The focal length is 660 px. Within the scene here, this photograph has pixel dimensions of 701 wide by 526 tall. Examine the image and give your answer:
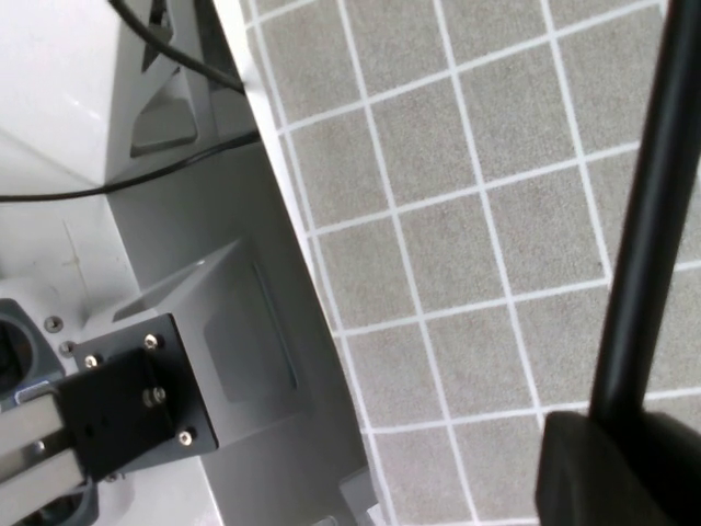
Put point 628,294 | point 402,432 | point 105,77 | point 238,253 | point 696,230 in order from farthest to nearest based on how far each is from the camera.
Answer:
1. point 238,253
2. point 105,77
3. point 402,432
4. point 696,230
5. point 628,294

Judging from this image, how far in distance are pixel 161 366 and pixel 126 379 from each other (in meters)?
0.023

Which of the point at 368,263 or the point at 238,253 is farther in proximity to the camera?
the point at 238,253

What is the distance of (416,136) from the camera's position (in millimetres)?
328

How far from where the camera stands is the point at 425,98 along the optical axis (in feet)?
1.059

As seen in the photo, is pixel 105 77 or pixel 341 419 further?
pixel 341 419

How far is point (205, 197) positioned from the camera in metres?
0.637

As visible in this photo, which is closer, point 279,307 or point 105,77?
point 105,77

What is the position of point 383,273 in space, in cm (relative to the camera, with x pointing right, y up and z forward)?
(1.9, 0.2, 35.0)

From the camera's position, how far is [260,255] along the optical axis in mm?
674

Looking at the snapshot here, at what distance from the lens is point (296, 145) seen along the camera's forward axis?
1.157ft

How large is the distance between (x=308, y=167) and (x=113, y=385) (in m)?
0.164

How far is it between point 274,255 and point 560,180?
0.418 meters

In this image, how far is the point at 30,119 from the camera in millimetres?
511

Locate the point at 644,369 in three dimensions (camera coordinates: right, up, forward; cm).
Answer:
(4.5, -1.4, 10.2)

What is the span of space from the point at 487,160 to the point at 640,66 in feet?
0.244

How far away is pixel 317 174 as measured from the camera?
352 mm

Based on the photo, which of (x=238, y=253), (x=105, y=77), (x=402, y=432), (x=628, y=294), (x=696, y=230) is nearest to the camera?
(x=628, y=294)

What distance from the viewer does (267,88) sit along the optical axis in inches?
13.84

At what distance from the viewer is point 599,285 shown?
0.310 metres

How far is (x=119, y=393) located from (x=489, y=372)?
0.670 feet

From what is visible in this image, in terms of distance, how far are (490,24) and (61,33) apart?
28.9 centimetres

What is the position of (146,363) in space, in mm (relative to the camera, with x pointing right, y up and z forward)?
(-121, -51, 399)
